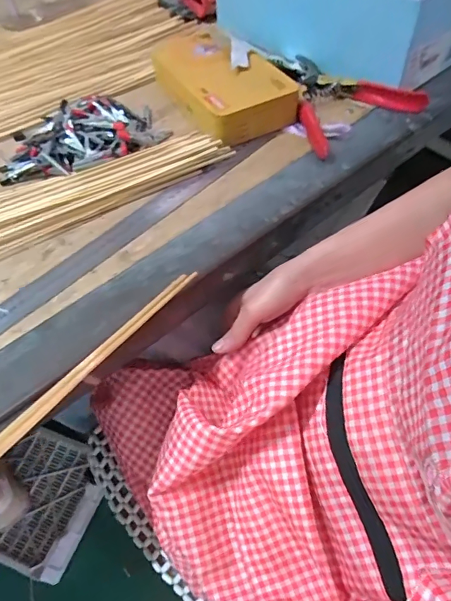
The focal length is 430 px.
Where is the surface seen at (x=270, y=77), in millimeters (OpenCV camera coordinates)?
(50, -243, 516)

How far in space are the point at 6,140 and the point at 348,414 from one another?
48.2cm

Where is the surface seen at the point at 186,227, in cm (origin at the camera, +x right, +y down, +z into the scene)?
(-3.7, -6.7, 42.7)

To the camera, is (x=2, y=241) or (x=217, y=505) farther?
(x=2, y=241)

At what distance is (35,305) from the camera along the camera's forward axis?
37.5 centimetres

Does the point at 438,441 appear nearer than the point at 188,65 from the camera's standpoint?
Yes

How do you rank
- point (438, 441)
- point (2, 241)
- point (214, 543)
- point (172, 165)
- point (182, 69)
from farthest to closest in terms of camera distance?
point (182, 69) → point (172, 165) → point (2, 241) → point (214, 543) → point (438, 441)

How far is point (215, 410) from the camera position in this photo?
0.41 m

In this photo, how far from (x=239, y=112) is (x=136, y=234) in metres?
0.17

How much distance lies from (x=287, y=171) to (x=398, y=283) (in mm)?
177

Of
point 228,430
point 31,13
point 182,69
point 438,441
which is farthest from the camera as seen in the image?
point 31,13

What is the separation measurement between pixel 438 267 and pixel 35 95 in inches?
20.35

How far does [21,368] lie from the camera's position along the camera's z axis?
32.6cm

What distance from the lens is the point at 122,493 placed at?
0.50 m

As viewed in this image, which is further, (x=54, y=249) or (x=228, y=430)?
(x=54, y=249)

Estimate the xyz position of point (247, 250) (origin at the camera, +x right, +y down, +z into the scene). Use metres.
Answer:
(0.021, -0.043, 0.411)

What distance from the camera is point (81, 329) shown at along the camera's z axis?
0.35 meters

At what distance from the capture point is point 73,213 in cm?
43.2

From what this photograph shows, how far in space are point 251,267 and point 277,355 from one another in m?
0.10

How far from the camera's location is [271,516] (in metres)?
0.36

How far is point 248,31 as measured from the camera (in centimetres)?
64.3

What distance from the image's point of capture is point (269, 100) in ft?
1.60

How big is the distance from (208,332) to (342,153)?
0.791ft
